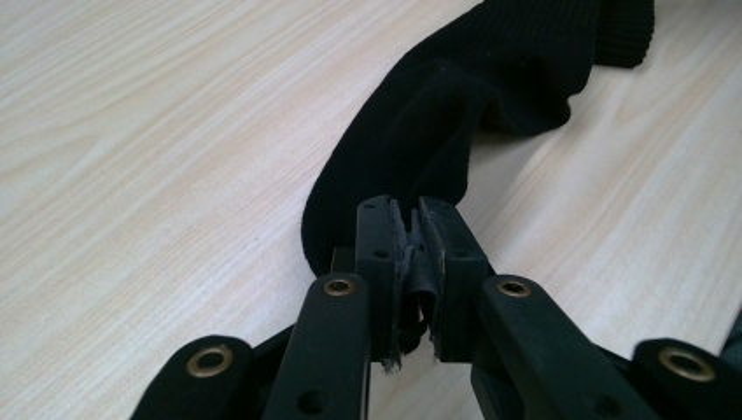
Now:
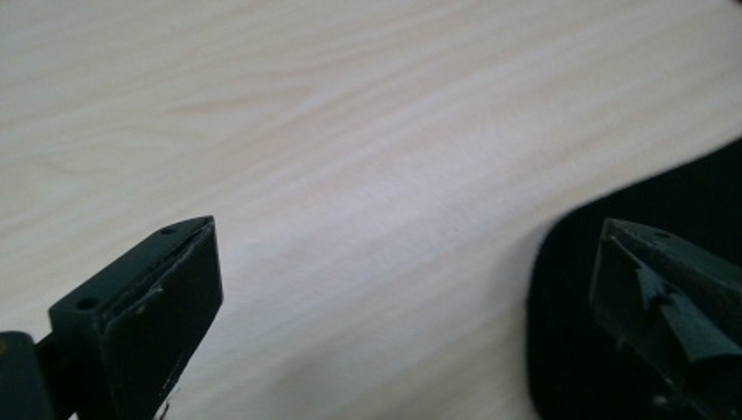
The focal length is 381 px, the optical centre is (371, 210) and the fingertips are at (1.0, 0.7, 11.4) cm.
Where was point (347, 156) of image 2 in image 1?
[143, 196]
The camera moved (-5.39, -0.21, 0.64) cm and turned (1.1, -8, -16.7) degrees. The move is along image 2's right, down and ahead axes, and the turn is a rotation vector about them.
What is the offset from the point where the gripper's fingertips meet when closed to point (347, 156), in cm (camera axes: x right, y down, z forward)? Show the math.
In image 1: (143, 196)
Lens distortion: small
Without the rotation = (143, 196) rotated by (-1.1, 8, 16.7) degrees = (221, 151)
Shift in x = 221 − 347 = -126 px
Pixels from centre = 221 − 371 = -150 px
Depth = (focal length × move right − pixels from centre × move ahead) / shift = (381 × (-5.39) − (-150) × 0.64) / (-126) = (-2053.59 − (-96)) / (-126) = -1957.59 / (-126) = 15.5 cm
Right of the camera = (x − centre x) × depth / focal length = (347 − 371) × 15.5 / 381 = -1.0 cm
Down from the camera = (y − centre y) × depth / focal length = (156 − 210) × 15.5 / 381 = -2.2 cm
Offset = (right, down, depth) − fingertips = (-1.0, -2.2, 15.5) − (1.0, 0.7, 11.4) = (-2.0, -2.9, 4.1) cm
Would closing now pinch that exact spot? no
